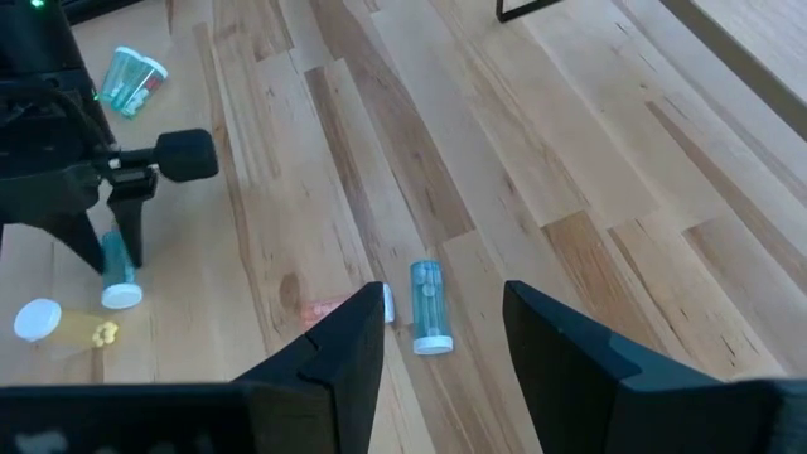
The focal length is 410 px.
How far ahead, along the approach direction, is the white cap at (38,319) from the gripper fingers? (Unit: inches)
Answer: 5.3 inches
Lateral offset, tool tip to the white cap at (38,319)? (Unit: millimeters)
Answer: left by 260 millimeters
